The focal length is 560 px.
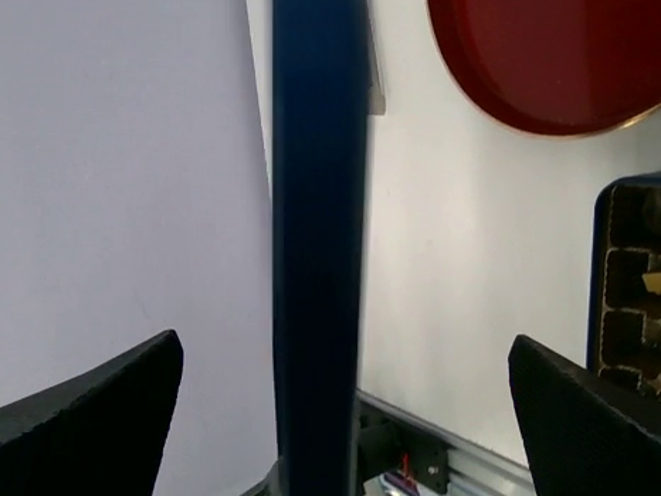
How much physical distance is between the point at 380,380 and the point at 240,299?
31.0cm

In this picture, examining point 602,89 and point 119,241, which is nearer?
point 602,89

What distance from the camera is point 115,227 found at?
2.687 feet

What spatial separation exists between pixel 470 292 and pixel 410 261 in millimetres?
93

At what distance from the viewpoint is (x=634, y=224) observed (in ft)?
1.18

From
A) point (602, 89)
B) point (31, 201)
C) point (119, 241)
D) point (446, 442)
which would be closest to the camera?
point (602, 89)

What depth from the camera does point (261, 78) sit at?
89.4 cm

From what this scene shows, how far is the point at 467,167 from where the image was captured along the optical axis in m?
0.53

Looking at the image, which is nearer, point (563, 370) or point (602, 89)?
point (563, 370)

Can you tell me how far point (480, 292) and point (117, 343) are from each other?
553 millimetres

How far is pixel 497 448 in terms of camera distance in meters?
0.56

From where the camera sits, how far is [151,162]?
0.84 metres

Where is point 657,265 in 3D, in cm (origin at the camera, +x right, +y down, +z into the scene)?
(21.3, 1.1, 35.1)

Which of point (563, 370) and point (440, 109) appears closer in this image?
point (563, 370)

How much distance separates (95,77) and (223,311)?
0.39 meters

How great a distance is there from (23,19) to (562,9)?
0.67 m

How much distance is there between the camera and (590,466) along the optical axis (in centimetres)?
9.4

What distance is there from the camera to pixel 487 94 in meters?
0.48

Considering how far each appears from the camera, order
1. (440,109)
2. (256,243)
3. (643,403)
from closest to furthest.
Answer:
1. (643,403)
2. (440,109)
3. (256,243)

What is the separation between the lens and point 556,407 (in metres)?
0.11

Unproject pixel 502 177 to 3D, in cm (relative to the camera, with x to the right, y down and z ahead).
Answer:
(15.5, -6.3, 49.7)

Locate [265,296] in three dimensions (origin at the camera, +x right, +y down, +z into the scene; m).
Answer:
(-0.109, 0.084, 0.951)

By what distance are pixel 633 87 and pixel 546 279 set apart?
17.0 cm
